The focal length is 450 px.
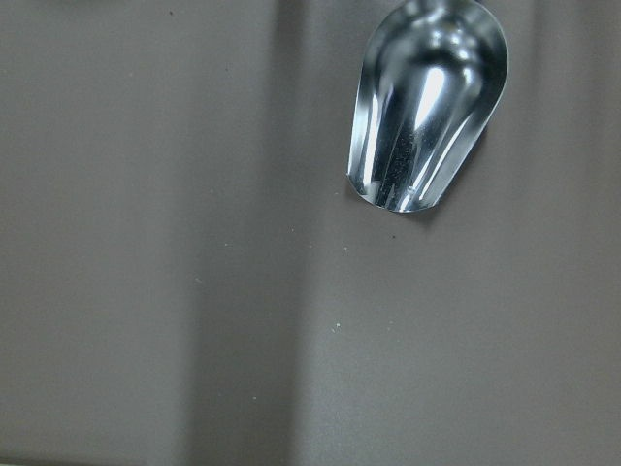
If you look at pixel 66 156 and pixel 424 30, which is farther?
pixel 66 156

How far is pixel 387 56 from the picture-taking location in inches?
12.47

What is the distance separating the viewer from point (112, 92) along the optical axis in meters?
0.364

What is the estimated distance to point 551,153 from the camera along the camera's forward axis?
1.098ft

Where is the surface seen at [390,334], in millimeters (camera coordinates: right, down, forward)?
(60, 79, 344)

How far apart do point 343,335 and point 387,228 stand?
0.293 ft

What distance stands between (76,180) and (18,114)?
7.5 cm

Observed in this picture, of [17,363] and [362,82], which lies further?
[17,363]

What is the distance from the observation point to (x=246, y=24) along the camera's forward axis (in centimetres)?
35.6

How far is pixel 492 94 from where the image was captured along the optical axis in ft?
1.003

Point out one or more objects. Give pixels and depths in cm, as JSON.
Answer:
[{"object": "metal scoop", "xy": [427, 107], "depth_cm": 31.5}]

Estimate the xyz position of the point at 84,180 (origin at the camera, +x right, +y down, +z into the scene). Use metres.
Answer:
(-0.185, -0.042, 0.365)

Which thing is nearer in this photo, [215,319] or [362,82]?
[362,82]

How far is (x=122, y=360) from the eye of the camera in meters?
0.361

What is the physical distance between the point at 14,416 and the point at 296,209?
0.290 metres

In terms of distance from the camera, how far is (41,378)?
0.367 m

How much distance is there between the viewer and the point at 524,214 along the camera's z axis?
336 mm

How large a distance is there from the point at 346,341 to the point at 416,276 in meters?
0.073
